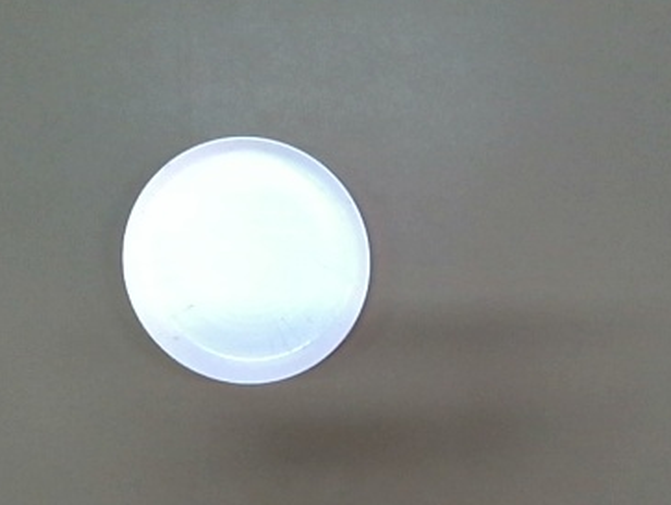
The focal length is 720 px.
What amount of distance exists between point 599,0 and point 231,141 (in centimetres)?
28.6

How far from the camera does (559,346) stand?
55.9cm

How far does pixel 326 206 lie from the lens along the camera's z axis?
0.544 meters

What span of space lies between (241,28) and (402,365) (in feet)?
0.918

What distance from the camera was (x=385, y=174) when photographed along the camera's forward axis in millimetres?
549

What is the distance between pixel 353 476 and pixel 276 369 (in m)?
0.112

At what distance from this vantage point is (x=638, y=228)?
21.66 inches

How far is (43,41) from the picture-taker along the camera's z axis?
1.786ft

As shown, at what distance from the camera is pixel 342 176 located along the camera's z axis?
55.0 cm

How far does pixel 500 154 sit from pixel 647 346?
0.193m

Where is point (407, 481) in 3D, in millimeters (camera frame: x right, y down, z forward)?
(59, 188, 570)

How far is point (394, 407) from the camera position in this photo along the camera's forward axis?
0.565m

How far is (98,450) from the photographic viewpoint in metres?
0.571

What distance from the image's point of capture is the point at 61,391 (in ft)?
1.862

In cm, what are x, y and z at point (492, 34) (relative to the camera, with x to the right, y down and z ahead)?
(11.5, -15.8, 54.0)

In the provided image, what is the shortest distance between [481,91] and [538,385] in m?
0.231

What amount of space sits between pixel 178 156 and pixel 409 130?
17.4 centimetres

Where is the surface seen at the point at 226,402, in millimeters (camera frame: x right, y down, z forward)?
(-87, 120, 566)
